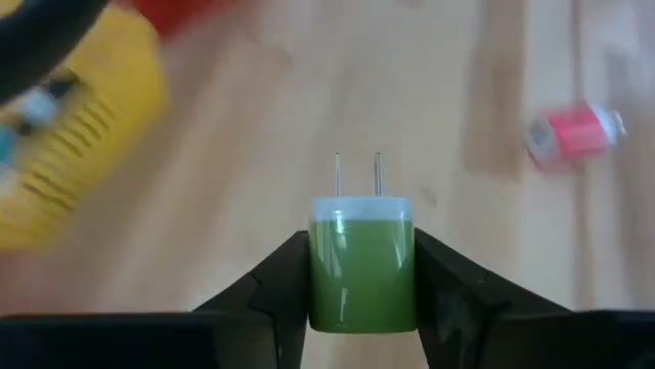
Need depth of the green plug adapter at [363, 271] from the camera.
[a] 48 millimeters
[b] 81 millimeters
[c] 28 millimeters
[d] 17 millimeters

b

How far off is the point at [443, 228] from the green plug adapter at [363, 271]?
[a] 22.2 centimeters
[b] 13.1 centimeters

b

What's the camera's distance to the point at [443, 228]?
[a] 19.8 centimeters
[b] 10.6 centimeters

a

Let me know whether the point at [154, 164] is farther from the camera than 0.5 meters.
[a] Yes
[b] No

b

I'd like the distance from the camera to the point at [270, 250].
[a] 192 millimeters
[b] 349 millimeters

a

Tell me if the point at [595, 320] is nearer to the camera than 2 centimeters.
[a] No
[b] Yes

a

